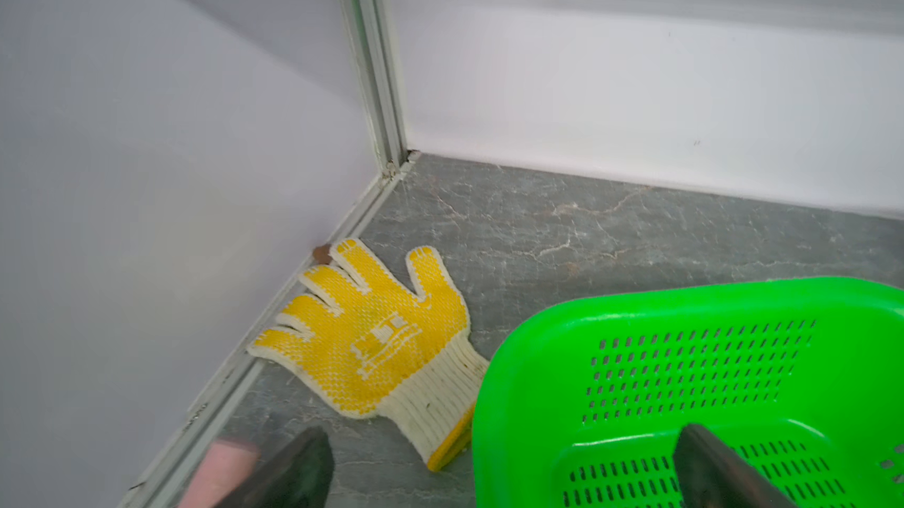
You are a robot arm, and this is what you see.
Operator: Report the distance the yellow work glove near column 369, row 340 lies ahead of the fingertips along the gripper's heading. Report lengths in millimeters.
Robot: That'd be 157 mm.
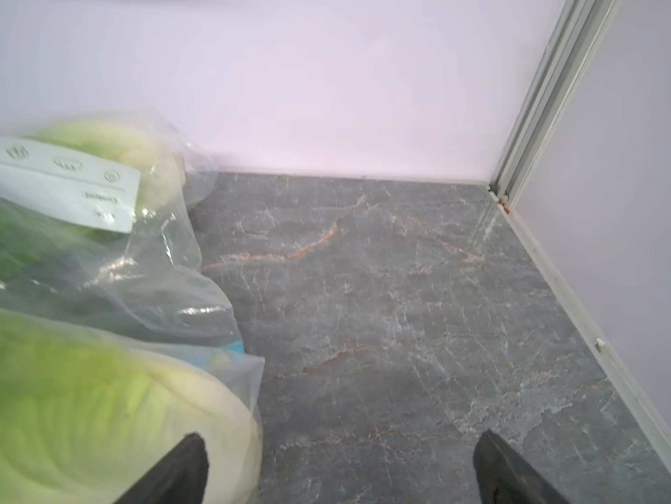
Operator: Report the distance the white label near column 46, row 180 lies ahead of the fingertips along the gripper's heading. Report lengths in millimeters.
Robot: That'd be 152 mm.
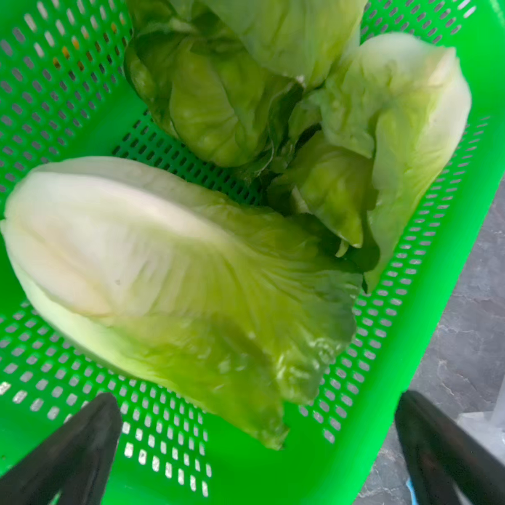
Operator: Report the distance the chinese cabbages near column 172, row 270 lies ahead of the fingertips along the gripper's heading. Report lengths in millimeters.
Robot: That'd be 49 mm.
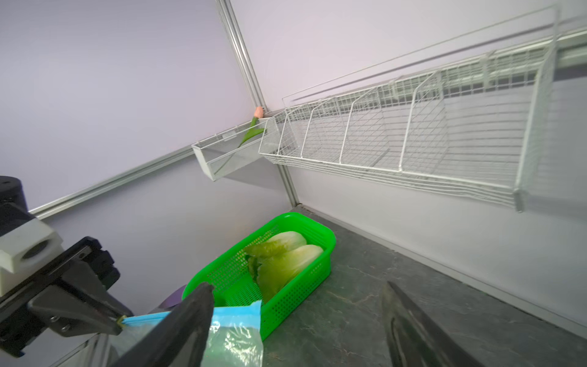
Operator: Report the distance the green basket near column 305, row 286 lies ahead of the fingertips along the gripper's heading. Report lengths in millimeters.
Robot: That'd be 265 mm.
